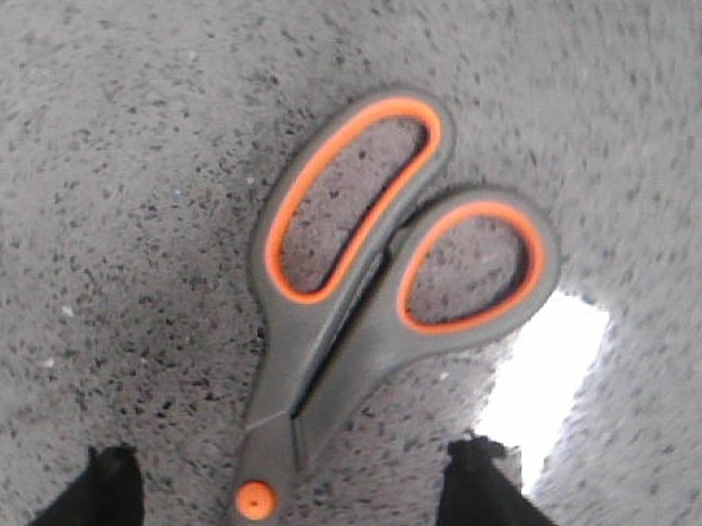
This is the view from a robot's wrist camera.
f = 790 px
Turn the image upside down: which of the scissors or the orange pivot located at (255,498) would now appear lower?
Answer: the scissors
If y coordinates were measured upward from the bottom edge of the photo, which of the scissors or the orange pivot would have the smaller y?
Answer: the orange pivot
